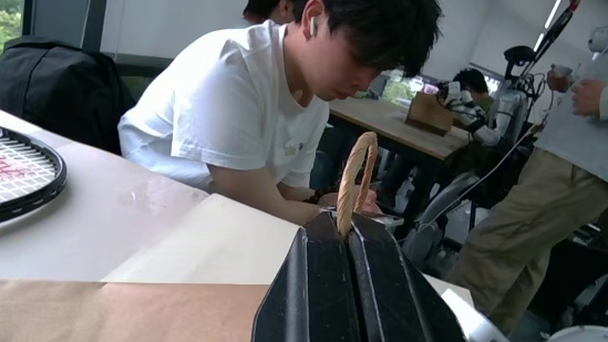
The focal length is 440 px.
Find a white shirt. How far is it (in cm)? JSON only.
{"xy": [219, 109], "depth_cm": 72.8}
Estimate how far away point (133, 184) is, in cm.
58.7
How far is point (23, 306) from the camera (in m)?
0.33
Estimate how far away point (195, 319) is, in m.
0.36
